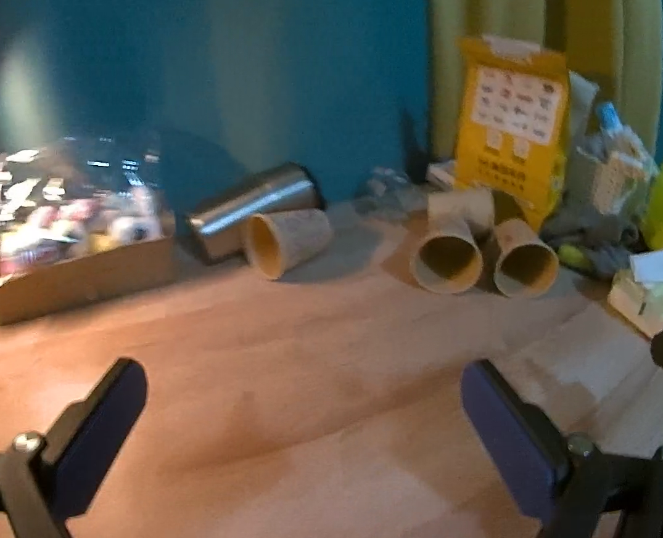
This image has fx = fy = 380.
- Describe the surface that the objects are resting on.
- A flat, light brownish-pink surface
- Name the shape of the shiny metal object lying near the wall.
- Cylindrical
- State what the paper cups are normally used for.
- They are normally used for holding drinks.
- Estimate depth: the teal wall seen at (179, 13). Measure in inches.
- 13.4 inches.
